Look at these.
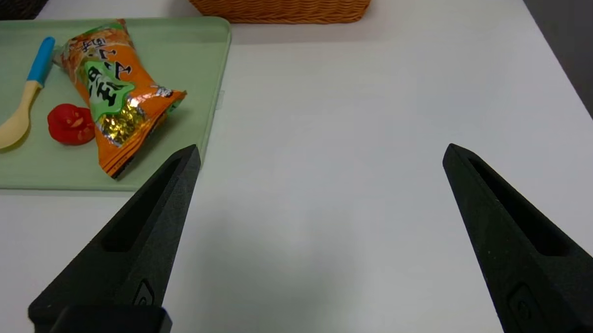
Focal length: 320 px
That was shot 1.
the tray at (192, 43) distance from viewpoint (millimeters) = 423
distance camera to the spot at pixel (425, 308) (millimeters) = 243
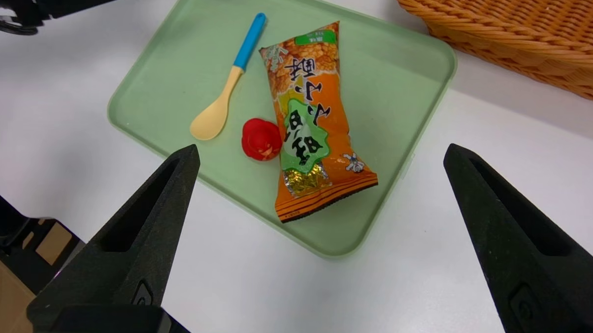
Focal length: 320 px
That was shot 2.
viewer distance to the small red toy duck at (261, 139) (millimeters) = 340
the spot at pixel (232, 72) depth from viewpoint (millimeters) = 401
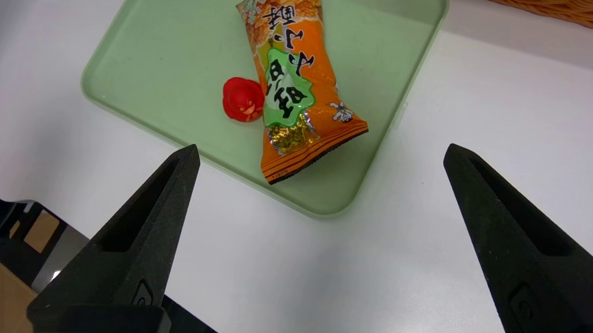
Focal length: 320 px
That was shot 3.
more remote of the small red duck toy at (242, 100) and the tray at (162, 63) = tray
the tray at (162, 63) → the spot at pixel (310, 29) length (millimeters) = 201
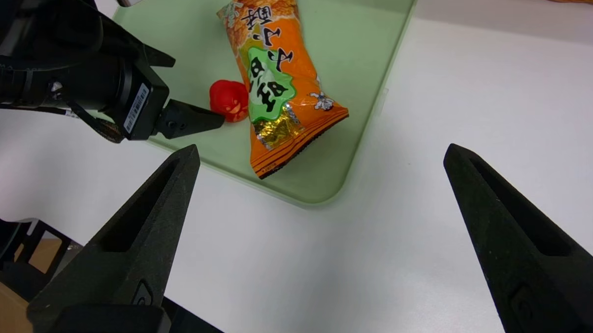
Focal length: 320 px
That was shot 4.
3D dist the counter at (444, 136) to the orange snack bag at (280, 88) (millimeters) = 158
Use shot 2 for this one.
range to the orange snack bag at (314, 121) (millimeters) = 313
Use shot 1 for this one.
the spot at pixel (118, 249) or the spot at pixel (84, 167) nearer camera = spot at pixel (118, 249)
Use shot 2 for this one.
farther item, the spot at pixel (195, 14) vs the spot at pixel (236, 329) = spot at pixel (195, 14)
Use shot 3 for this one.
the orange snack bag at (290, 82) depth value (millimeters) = 282
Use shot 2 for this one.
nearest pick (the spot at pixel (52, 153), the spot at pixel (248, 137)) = spot at pixel (248, 137)
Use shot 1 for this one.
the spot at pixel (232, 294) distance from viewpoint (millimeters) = 255
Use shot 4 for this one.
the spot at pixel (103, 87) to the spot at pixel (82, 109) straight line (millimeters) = 23
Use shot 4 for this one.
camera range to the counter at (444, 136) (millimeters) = 298
